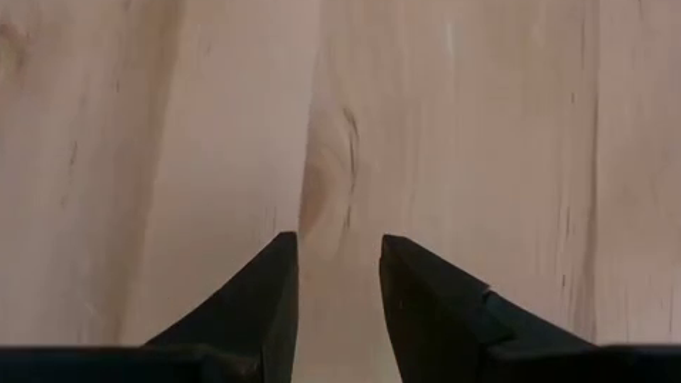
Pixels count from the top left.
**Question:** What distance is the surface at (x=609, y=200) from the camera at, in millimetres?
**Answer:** 153 millimetres

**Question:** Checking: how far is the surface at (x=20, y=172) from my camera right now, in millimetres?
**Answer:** 119 millimetres

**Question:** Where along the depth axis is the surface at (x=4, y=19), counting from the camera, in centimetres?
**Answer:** 12.1 centimetres

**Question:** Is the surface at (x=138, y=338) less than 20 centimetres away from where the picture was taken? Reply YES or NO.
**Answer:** YES

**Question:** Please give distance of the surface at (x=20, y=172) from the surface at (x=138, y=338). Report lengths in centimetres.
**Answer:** 5.6 centimetres

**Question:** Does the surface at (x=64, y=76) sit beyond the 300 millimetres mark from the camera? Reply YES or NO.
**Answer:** NO

